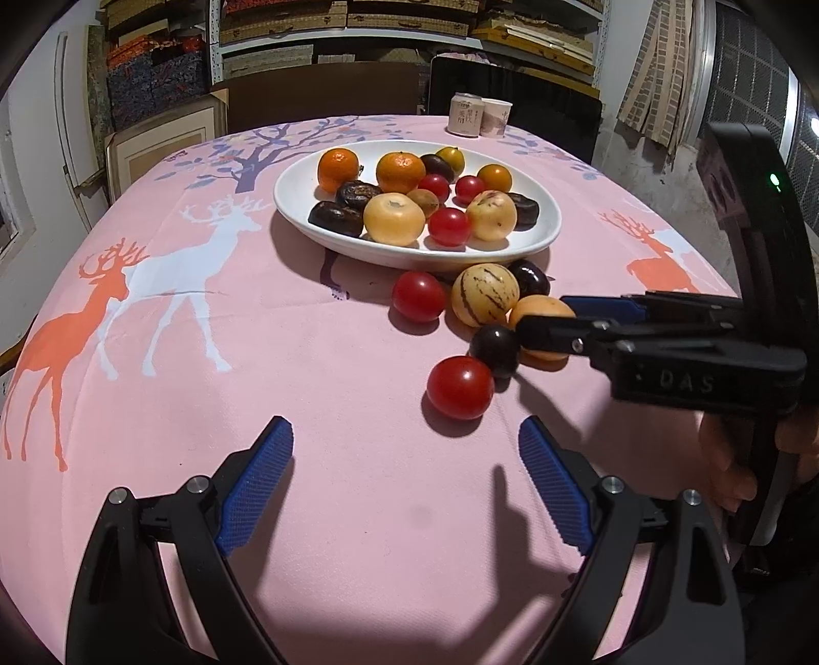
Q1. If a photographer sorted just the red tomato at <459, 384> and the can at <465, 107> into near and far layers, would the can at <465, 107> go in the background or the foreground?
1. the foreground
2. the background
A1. 2

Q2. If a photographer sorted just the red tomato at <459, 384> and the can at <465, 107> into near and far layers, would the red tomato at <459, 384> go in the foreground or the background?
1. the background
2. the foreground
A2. 2

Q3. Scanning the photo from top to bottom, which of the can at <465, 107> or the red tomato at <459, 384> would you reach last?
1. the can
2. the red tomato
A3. 2

